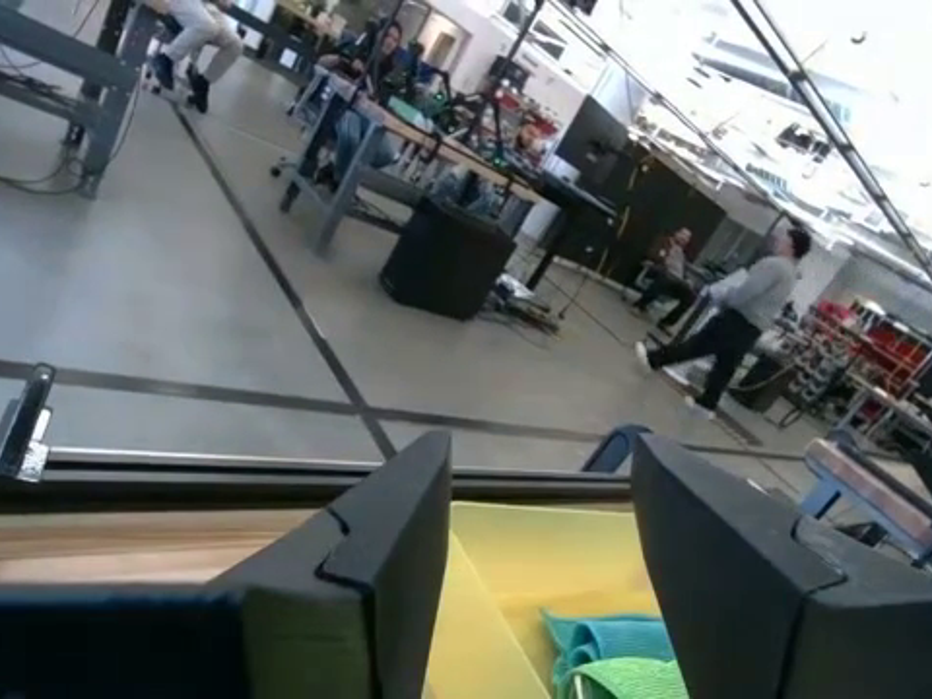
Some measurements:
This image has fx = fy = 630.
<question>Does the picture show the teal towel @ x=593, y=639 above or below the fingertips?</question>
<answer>Below</answer>
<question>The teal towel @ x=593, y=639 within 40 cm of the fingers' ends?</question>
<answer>Yep</answer>
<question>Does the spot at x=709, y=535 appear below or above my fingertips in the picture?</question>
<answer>Below</answer>
